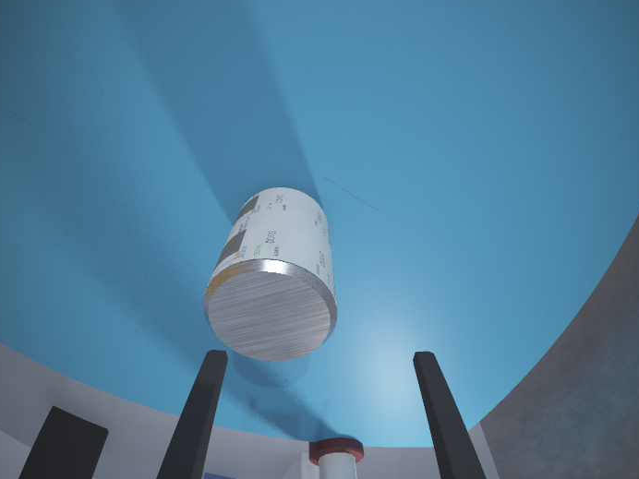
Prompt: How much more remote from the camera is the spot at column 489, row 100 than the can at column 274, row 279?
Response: 6.0 centimetres

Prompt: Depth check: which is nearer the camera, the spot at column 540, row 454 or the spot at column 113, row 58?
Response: the spot at column 113, row 58

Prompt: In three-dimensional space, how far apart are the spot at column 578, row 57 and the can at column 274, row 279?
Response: 30.7 centimetres

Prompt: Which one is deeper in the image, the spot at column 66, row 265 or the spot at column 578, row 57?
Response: the spot at column 66, row 265

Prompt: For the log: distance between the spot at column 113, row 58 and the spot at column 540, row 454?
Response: 77.1 centimetres

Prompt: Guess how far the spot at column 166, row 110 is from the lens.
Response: 21.4 centimetres

